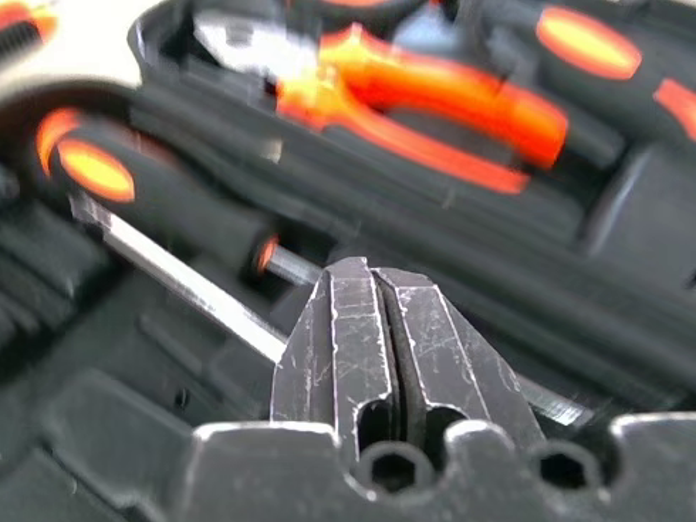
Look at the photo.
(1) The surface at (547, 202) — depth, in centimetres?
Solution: 14.9 centimetres
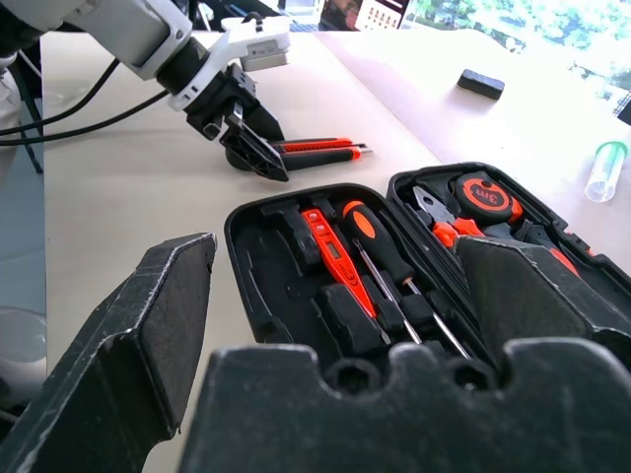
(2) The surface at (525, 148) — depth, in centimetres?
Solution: 46.8 centimetres
